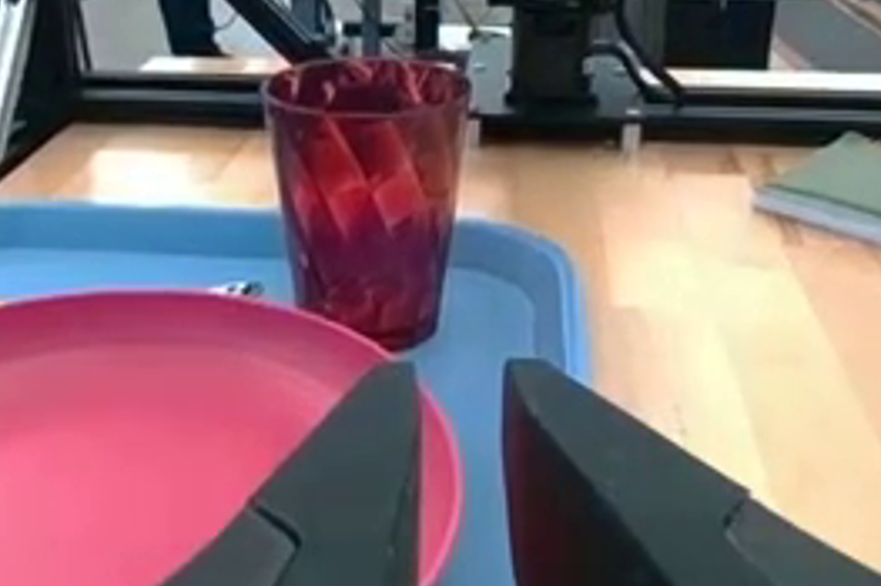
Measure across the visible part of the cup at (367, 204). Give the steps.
Actual size ≈ 7.5 cm
Endpoints: (283, 204), (457, 204)
Size in the image = 457 - 283 = 174 px
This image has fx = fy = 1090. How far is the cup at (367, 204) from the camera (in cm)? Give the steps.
Distance from the camera = focal length × actual size / size in the image = 1090 × 7.5 / 174 = 47.0 cm
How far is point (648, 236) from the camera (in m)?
0.601
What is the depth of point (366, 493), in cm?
7.6
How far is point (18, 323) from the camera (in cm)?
44.5
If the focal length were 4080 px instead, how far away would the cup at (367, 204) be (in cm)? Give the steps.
Distance from the camera = focal length × actual size / size in the image = 4080 × 7.5 / 174 = 175.9 cm
